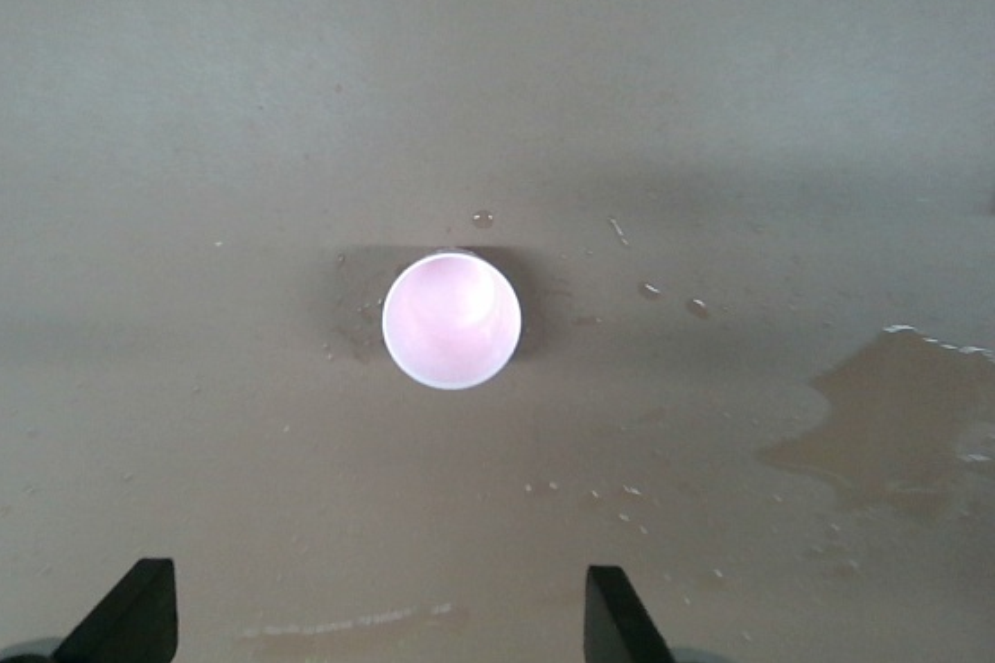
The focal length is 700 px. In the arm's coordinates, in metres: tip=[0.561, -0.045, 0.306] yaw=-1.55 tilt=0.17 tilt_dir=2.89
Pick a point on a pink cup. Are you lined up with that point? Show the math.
Pink cup: at (449, 322)
Where the gripper would land: (430, 325)
Gap right in the picture: about 0.013 m
Gap up in the picture: about 0.002 m
Picture right, in the arm's axes = (cos(yaw), sin(yaw)) = (cos(-1.55), sin(-1.55)) = (0.021, -1.000)
Picture up, in the arm's axes = (-sin(yaw), cos(yaw)) = (1.000, 0.021)
Move = gap right * picture right + gap up * picture up = 0.013 * (0.021, -1.000) + 0.002 * (1.000, 0.021) = (0.002, -0.013) m
Goal = tip + move = (0.561, -0.045) + (0.002, -0.013) = (0.563, -0.058) m
Distance to move = sqrt(0.002^2 + (-0.013)^2) = 0.013 m
Lined up (within 0.02 m)? 0.013 < 0.02, so yes
